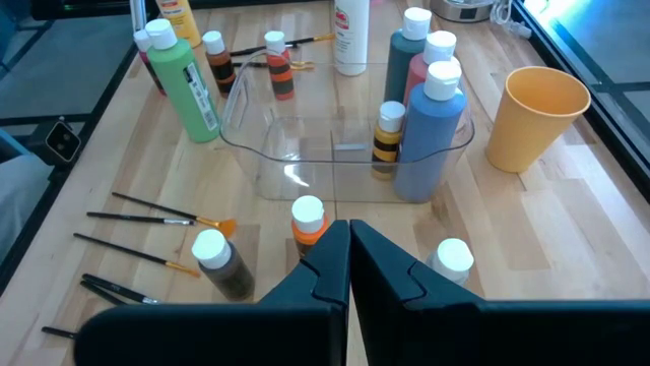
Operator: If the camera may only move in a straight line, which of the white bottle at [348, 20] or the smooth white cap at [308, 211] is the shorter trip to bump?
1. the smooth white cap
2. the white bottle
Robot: 1.
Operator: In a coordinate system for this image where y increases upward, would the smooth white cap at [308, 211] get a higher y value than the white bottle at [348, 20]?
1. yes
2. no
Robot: 2.
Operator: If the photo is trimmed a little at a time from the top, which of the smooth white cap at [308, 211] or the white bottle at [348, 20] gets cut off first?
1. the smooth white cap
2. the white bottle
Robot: 2.
